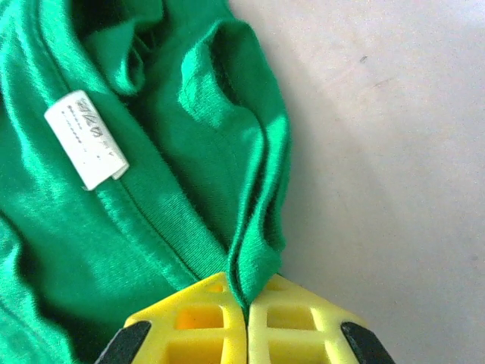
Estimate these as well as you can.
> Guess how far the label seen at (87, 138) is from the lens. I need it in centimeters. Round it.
About 10cm.
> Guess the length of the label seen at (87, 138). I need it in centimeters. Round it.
Somewhere around 3cm.
